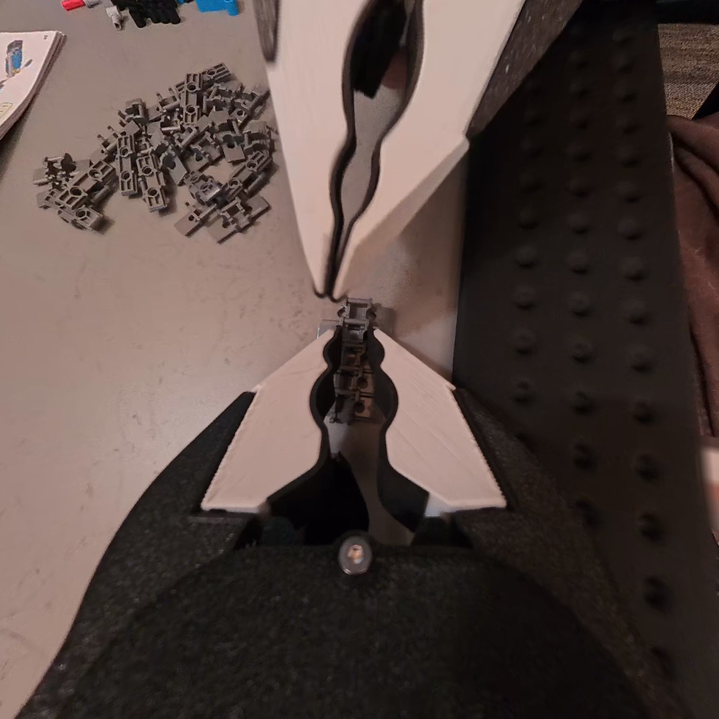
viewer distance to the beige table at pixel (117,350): 17 centimetres.
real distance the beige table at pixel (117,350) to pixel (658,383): 26 centimetres.
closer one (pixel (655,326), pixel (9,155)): Pixel (655,326).
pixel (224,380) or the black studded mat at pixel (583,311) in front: The black studded mat at pixel (583,311).
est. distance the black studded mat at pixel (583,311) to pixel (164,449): 21 centimetres.
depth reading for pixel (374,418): 15 centimetres.
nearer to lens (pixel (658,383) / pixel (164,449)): Pixel (658,383).
